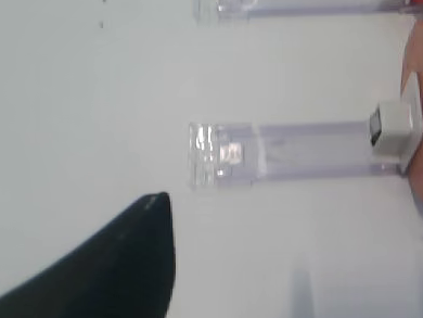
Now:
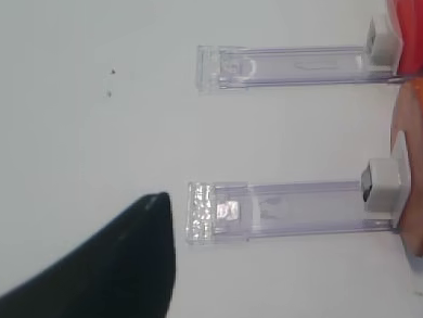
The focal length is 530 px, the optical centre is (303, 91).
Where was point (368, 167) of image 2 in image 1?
[377, 111]
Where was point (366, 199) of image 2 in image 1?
[374, 143]
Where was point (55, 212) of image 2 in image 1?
[51, 152]
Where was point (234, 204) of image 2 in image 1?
[237, 146]
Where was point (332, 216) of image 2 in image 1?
[338, 157]
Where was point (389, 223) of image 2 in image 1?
[398, 167]
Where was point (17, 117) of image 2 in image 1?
[4, 51]
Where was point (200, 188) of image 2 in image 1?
[201, 130]
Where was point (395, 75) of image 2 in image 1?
[408, 4]
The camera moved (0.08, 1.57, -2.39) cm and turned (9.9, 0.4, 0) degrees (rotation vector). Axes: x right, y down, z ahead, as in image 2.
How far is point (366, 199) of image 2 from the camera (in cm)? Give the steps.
Match in image 1: (374, 143)
Lens distortion: small
Corrected for the turn = (374, 143) rotated by (-9.9, -0.4, 0) degrees = (372, 238)
Parallax in y = 238 - 199 = 39 px
Pixels from centre = 238 - 91 = 147 px
Depth = (focal length × move down - pixels from centre × move ahead) / parallax = (530 × 1.57 - 147 × (-2.39)) / 39 = (832.1 - (-351.33)) / 39 = 1183.43 / 39 = 30.3 cm
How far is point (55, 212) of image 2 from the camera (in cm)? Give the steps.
Match in image 1: (51, 152)
Lens distortion: small
Corrected for the turn = (51, 152) rotated by (-9.9, -0.4, 0) degrees = (37, 248)
Parallax in y = 248 - 212 = 36 px
Pixels from centre = 248 - 91 = 157 px
Depth = (focal length × move down - pixels from centre × move ahead) / parallax = (530 × 1.57 - 157 × (-2.39)) / 36 = (832.1 - (-375.23)) / 36 = 1207.33 / 36 = 33.5 cm
